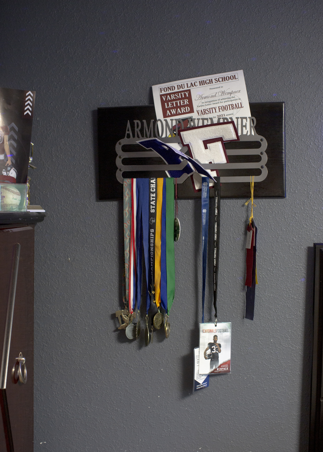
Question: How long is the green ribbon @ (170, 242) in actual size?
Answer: Around 411 mm, longest side.

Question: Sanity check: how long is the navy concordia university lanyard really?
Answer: Around 433 mm long.

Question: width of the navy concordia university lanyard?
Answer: Just about 16 mm.

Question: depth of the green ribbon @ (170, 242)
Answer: The camera is 1079 mm from the green ribbon @ (170, 242).

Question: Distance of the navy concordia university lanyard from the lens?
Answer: Around 1069 mm.

